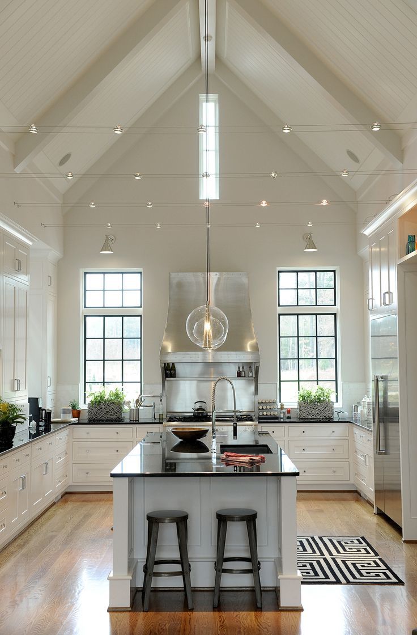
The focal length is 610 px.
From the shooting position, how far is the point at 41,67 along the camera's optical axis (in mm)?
5781

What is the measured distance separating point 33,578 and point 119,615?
1.08 meters

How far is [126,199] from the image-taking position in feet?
28.8

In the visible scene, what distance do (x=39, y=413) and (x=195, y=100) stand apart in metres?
4.86

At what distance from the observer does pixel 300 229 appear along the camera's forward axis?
881 centimetres

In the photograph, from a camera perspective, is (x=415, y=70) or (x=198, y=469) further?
(x=415, y=70)

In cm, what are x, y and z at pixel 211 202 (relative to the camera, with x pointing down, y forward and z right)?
(-166, 884, 5)

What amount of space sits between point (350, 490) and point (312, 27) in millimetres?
5617

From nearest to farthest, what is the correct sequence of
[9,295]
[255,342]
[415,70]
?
[415,70] < [9,295] < [255,342]

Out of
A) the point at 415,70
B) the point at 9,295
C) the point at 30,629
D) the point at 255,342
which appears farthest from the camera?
the point at 255,342

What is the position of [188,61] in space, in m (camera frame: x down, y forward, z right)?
(-3.42, 8.17, -0.27)

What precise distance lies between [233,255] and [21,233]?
3144 millimetres

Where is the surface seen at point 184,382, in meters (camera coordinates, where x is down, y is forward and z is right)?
(0.92, 8.62, -0.33)

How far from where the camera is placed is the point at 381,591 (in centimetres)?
451

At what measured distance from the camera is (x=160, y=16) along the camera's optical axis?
6543 mm

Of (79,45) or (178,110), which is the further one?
(178,110)

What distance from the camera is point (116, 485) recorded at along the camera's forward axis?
428cm

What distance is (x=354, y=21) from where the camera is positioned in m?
5.48

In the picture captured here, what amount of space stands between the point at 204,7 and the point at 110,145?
7.64ft

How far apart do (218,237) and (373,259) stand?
8.31 ft

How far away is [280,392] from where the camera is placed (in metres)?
8.84

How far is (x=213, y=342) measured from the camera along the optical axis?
5.38m

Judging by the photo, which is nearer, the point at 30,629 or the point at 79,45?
the point at 30,629
